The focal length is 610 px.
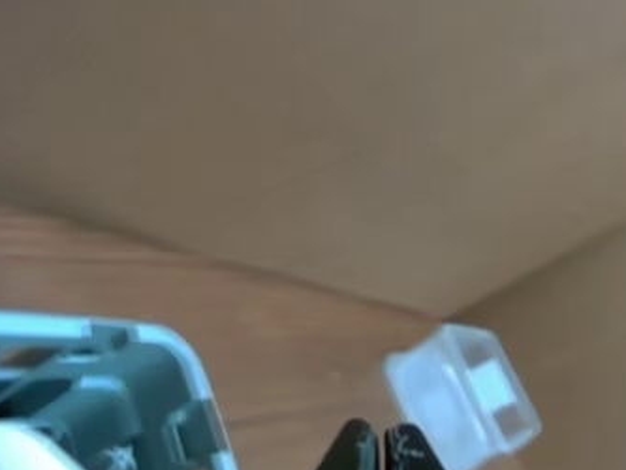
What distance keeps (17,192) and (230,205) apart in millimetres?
167

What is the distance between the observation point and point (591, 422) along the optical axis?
3.840 ft

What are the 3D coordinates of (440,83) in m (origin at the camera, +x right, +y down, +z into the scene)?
(0.102, -0.121, 0.478)

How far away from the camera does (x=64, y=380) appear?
0.315 m

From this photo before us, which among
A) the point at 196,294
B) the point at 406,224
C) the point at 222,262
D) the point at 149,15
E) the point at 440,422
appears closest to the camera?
the point at 149,15

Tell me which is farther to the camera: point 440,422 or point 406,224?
point 440,422

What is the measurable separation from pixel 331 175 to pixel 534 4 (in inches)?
8.80

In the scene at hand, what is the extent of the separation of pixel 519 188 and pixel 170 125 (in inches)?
19.34

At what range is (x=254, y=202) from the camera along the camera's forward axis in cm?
54.9

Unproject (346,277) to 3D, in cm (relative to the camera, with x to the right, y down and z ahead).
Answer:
(4.8, 5.7, 82.6)

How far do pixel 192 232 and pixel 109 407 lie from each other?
0.790ft

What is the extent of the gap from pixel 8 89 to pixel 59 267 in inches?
5.68

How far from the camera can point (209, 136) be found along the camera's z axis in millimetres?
444

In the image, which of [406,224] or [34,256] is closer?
[34,256]

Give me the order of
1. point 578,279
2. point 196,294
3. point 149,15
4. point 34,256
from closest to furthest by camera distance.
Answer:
1. point 149,15
2. point 34,256
3. point 196,294
4. point 578,279

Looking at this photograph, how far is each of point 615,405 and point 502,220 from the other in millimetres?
575

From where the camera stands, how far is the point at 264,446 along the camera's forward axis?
0.528 m

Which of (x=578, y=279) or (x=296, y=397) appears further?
(x=578, y=279)

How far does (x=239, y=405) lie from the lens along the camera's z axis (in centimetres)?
53.2

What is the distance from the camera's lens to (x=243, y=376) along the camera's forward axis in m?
0.560

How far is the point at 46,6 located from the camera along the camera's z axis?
31.0cm

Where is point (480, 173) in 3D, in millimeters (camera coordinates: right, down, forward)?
(188, -68, 667)

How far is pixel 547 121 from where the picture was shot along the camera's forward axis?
23.85 inches
